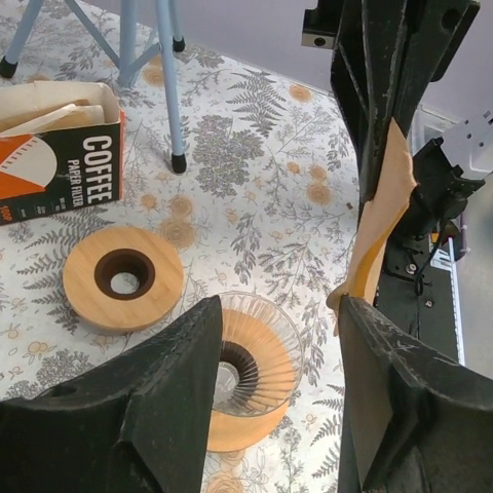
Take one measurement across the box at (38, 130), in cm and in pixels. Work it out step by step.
Real size ≈ 13.4 cm
Endpoints: (29, 85), (56, 211)
Size in pixels = √((56 − 29)² + (211 − 85)²) = 129 px
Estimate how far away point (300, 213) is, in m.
0.620
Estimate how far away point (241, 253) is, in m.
0.555
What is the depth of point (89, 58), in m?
0.643
